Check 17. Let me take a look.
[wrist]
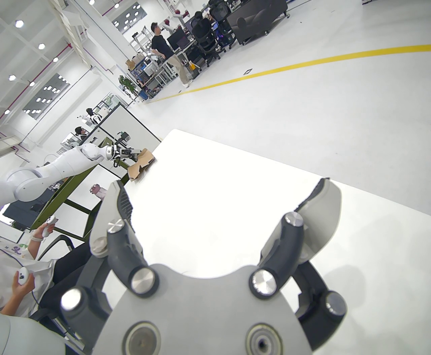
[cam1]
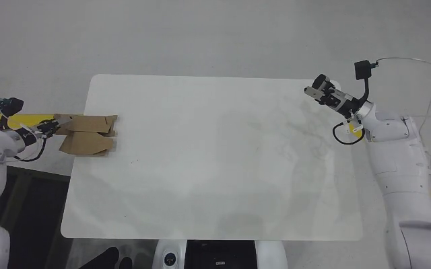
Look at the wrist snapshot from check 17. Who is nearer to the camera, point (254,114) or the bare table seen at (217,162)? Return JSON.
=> {"answer": "bare table seen at (217,162)"}
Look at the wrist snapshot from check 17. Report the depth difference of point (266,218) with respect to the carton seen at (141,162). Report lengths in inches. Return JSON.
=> {"answer_in": -18.9}
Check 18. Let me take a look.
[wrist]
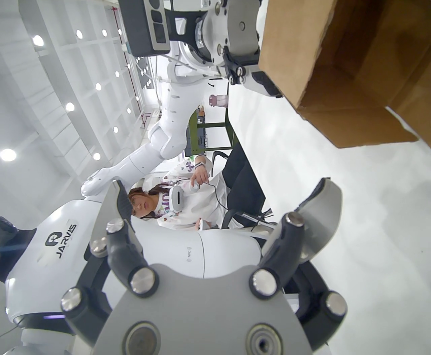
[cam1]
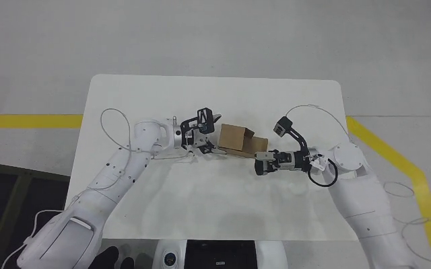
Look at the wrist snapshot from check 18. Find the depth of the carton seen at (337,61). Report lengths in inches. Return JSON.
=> {"answer_in": 6.0}
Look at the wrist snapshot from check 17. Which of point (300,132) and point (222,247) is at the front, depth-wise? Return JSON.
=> {"answer": "point (222,247)"}
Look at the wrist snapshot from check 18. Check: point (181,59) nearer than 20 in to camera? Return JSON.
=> {"answer": true}
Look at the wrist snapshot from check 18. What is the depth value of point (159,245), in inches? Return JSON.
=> {"answer_in": 16.3}
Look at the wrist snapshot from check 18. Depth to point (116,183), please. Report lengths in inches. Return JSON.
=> {"answer_in": 4.1}
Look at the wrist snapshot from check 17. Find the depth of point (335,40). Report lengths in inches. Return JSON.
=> {"answer_in": 61.3}
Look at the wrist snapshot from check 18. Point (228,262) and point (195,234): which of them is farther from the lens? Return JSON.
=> {"answer": "point (195,234)"}
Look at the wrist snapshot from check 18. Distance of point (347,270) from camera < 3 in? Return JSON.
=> {"answer": false}
